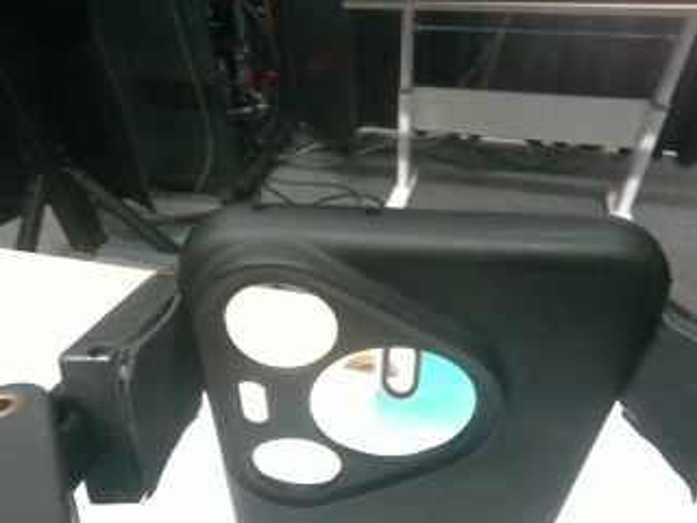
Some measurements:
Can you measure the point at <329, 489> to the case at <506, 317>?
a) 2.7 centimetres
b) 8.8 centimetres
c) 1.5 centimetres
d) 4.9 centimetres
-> d) 4.9 centimetres
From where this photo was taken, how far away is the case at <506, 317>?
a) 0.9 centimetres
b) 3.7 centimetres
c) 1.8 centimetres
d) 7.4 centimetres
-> d) 7.4 centimetres
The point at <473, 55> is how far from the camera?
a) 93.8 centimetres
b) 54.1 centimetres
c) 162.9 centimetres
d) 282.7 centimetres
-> c) 162.9 centimetres
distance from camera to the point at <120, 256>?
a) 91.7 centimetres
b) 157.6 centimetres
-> b) 157.6 centimetres
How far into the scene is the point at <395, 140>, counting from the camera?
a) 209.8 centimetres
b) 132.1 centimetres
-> a) 209.8 centimetres
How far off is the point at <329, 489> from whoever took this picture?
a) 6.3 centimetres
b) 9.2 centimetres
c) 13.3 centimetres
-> b) 9.2 centimetres
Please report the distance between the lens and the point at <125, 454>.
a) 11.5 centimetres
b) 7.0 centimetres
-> b) 7.0 centimetres
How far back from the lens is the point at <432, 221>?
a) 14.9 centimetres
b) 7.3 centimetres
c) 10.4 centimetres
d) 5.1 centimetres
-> b) 7.3 centimetres
